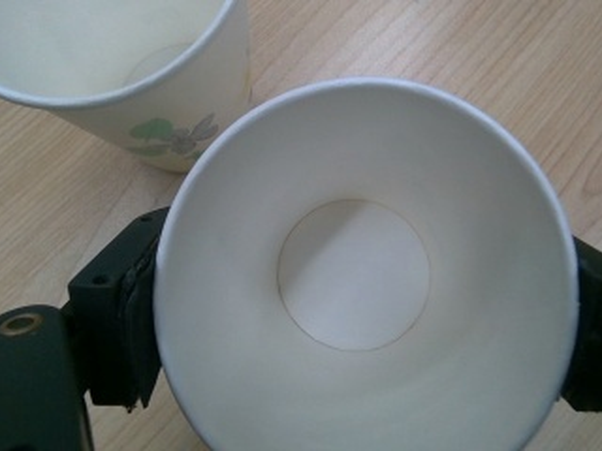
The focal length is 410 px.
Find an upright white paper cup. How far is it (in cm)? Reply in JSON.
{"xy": [365, 273], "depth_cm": 13.1}
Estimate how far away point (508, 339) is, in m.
0.081
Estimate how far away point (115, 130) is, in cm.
9.8
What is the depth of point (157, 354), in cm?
7.8
